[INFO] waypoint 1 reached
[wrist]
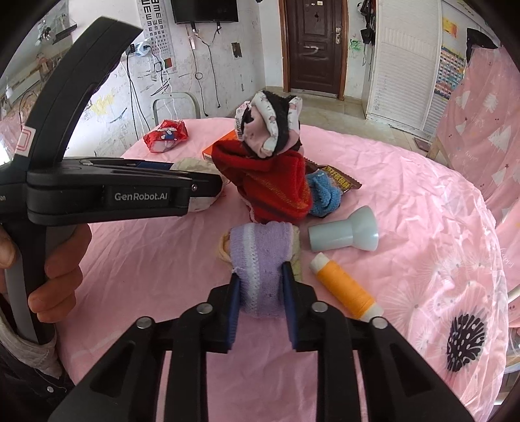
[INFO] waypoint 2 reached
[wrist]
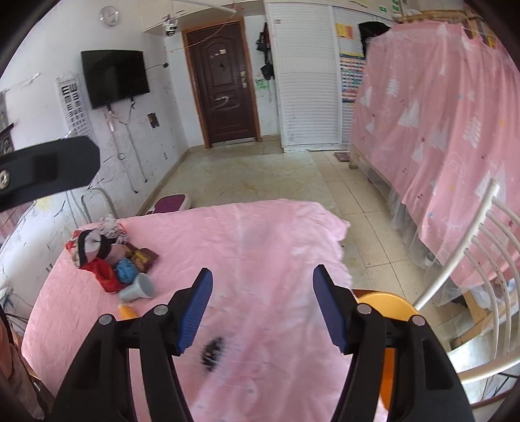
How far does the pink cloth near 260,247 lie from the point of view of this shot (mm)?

249 mm

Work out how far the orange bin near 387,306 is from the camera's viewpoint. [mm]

289 mm

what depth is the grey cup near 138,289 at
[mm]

197 mm

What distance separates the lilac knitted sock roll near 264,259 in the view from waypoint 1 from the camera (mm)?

103 mm

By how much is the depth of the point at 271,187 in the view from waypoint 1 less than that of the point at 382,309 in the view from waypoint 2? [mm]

181 mm

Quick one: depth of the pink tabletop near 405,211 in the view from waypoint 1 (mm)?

148 mm

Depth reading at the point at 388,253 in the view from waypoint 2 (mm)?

1075 mm

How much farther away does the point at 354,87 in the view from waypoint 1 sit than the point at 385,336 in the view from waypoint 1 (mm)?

2021 mm

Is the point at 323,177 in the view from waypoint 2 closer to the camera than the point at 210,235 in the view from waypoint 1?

no

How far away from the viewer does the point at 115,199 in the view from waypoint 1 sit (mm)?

63 mm

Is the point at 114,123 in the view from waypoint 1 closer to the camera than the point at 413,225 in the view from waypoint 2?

yes

